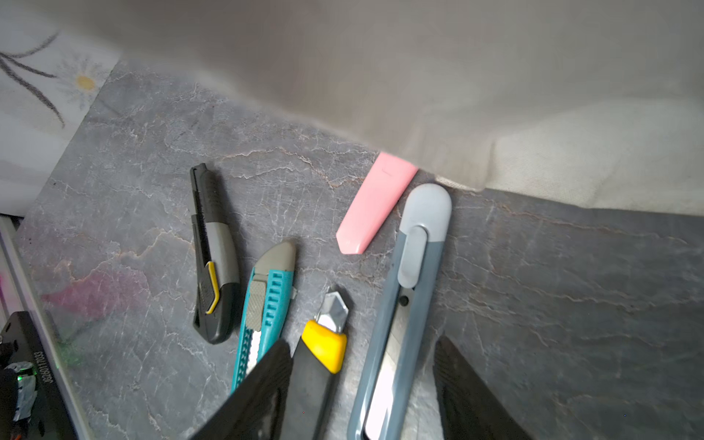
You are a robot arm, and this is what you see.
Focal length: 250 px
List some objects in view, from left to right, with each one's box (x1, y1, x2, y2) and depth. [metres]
- gray utility knife: [190, 164, 242, 344], 0.179 m
- teal utility knife: [232, 241, 296, 391], 0.173 m
- yellow black utility knife: [279, 292, 349, 440], 0.152 m
- pink utility knife: [336, 153, 418, 254], 0.166 m
- gray utility knife: [348, 184, 452, 440], 0.137 m

